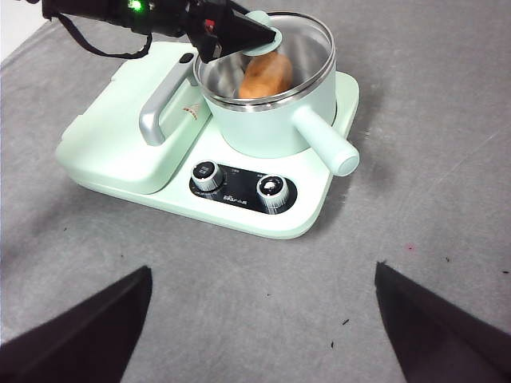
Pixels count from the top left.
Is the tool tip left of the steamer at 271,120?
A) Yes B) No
A)
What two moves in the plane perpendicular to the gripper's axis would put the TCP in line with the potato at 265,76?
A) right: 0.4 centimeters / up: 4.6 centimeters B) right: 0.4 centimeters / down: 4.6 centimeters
A)
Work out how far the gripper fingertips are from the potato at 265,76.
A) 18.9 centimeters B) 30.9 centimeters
B)
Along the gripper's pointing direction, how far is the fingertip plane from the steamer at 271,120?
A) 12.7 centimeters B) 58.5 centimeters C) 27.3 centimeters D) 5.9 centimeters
C)
